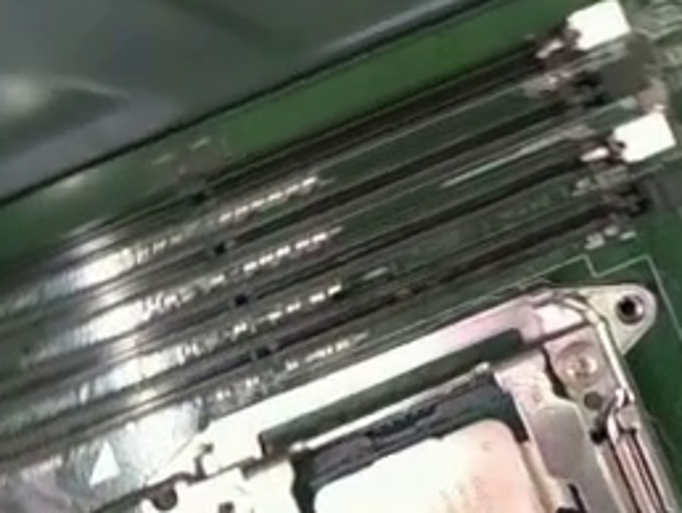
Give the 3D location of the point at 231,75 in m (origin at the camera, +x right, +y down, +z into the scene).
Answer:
(-0.019, -0.032, 0.185)

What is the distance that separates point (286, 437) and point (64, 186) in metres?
0.063

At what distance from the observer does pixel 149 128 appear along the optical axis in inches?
7.85

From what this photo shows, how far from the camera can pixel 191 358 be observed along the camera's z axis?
20.4 cm

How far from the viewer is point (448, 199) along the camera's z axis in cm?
19.4

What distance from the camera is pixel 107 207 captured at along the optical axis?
204 millimetres

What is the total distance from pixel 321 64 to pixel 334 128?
0.039 feet

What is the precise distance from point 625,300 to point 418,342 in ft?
0.130

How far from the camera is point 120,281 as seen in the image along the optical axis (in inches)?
8.06

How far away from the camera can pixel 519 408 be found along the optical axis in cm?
19.0

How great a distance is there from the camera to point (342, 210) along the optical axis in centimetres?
19.7

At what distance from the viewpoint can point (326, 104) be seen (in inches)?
7.72

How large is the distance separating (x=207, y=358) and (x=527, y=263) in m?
0.063

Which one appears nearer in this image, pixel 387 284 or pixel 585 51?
pixel 585 51

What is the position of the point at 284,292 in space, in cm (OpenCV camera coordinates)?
(-1.0, 0.6, 20.0)

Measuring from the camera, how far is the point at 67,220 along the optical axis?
205mm

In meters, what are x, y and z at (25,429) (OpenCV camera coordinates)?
(-0.059, 0.032, 0.210)

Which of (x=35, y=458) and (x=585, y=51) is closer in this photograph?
(x=585, y=51)

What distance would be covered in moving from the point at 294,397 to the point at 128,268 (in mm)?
40

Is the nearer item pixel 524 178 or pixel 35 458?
pixel 524 178

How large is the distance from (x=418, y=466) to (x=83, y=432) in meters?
0.065
